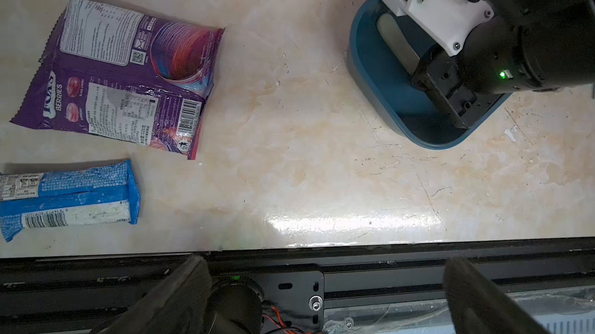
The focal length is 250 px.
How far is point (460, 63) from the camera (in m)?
0.211
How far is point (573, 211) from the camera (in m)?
0.349
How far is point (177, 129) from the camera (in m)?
0.258
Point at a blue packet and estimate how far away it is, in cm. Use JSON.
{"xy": [93, 195], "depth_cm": 24.9}
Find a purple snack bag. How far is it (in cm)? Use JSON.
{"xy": [121, 82], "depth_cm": 24.1}
